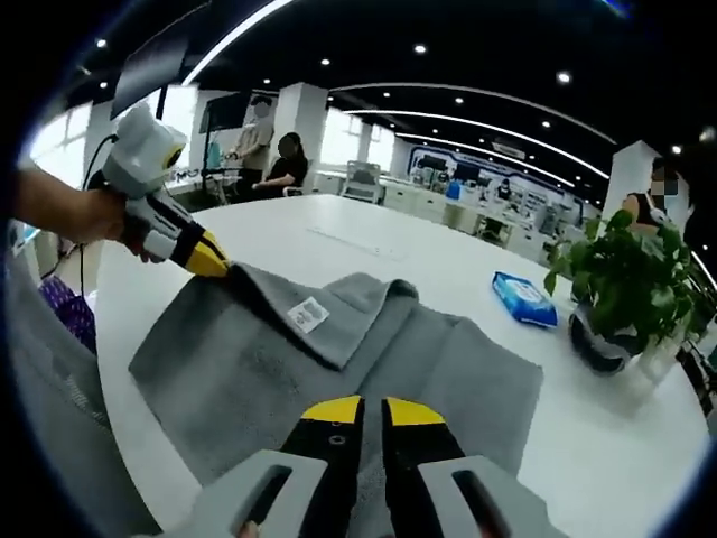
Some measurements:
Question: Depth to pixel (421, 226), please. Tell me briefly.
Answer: Along the camera's viewing axis, pixel (421, 226) is 0.886 m out.

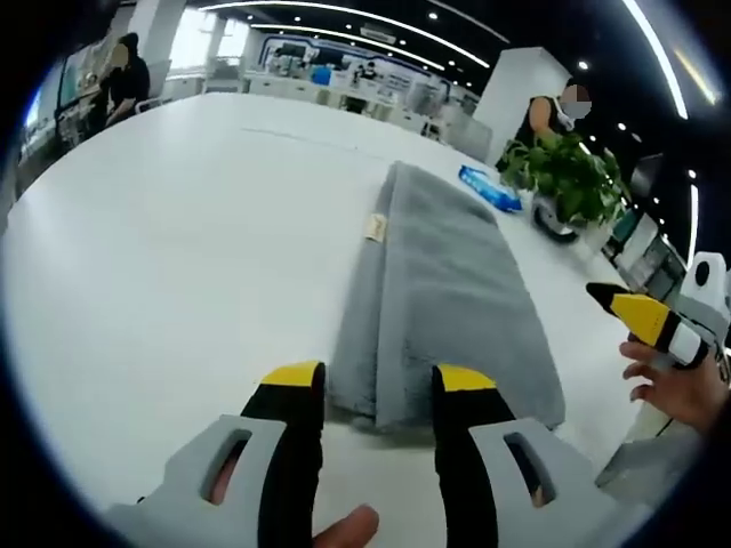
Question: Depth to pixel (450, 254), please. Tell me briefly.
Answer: Along the camera's viewing axis, pixel (450, 254) is 0.217 m out.

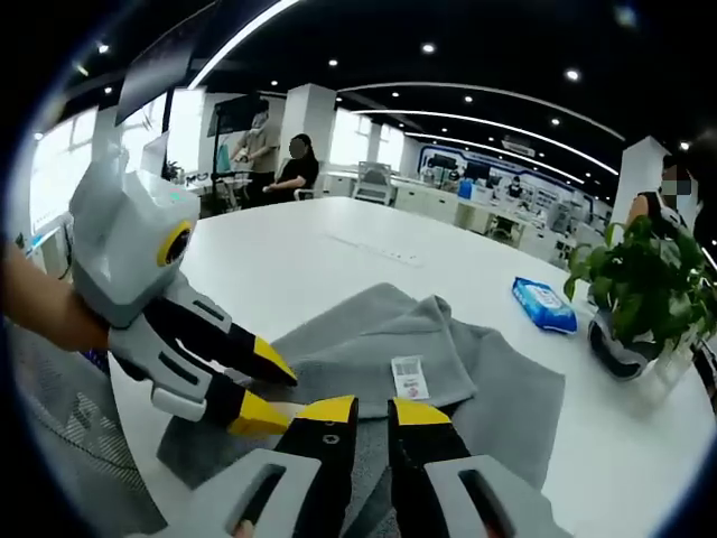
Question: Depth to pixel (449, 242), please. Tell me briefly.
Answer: Along the camera's viewing axis, pixel (449, 242) is 0.741 m out.

